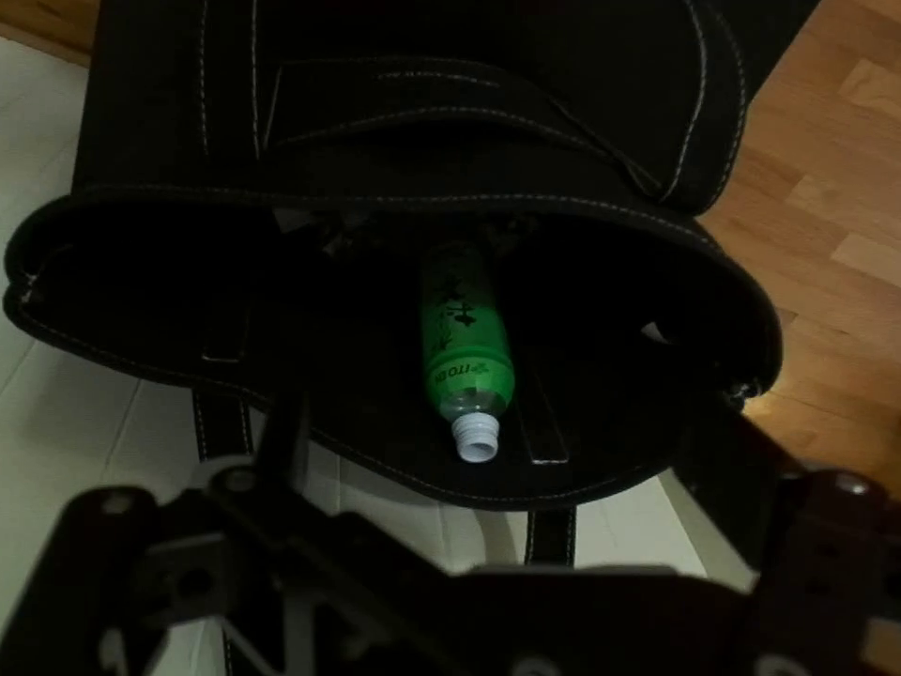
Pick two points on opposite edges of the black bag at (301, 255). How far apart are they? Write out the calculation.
Actual size ≈ 36.2 cm
Edges: (7, 255), (725, 255)
Size in the image = 725 - 7 = 718 px
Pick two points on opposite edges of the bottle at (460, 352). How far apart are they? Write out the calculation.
Actual size ≈ 6.3 cm
Edges: (423, 360), (507, 344)
Size in the image = √((507 - 423)² + (360 - 344)²) = 86 px
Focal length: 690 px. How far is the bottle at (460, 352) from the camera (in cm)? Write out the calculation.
Distance = focal length · actual size / size in the image = 690 · 6.3 / 86 = 50.5 cm
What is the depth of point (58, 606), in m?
0.086
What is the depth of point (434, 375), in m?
0.491
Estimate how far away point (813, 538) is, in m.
0.094
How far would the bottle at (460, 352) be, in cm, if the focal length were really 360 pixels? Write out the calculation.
Distance = focal length · actual size / size in the image = 360 · 6.3 / 86 = 26.4 cm
